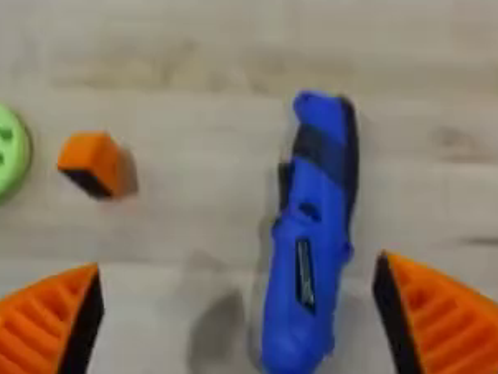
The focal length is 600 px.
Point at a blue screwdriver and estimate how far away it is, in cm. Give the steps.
Position in the image: (320, 172)
Opposite edges: (273, 252), (348, 260)
Size in the image = √((348 − 273)² + (260 − 252)²) = 75 px
True size ≈ 5.1 cm
Depth = focal length × true size ÷ size in the image = 600 × 5.1 ÷ 75 = 40.8 cm
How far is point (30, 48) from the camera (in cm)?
47.4
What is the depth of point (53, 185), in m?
0.452
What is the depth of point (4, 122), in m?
0.442
